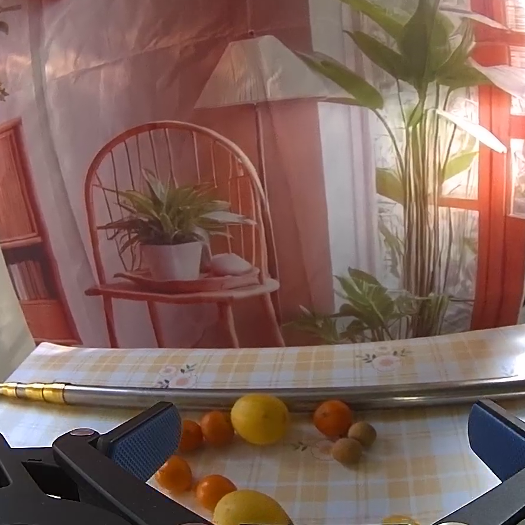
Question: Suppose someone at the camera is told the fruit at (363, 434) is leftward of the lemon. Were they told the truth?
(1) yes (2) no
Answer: 2

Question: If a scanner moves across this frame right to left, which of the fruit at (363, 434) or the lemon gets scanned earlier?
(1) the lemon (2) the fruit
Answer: 2

